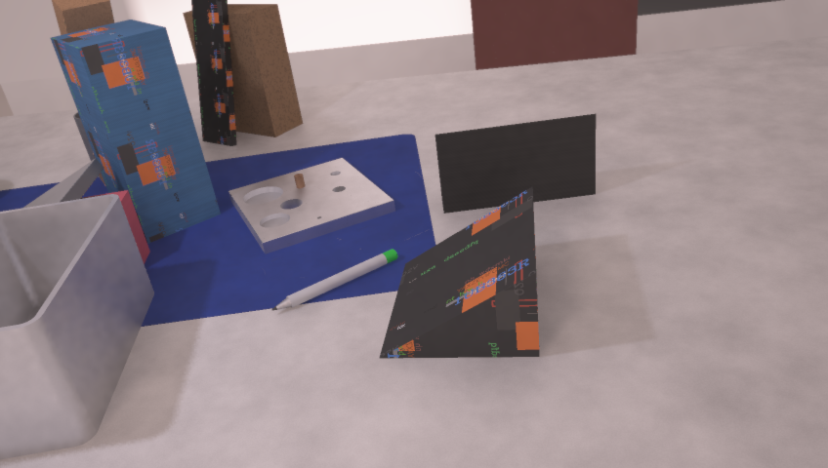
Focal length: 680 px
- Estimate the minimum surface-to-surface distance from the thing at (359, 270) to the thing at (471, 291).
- 10 millimeters
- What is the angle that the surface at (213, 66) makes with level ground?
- 76 deg
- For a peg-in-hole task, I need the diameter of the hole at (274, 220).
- 32 millimeters
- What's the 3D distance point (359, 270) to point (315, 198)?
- 161 millimeters
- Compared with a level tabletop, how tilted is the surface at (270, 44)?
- 90 deg
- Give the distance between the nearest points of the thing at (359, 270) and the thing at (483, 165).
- 92 millimeters
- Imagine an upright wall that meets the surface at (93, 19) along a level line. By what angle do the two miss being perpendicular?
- 67 deg
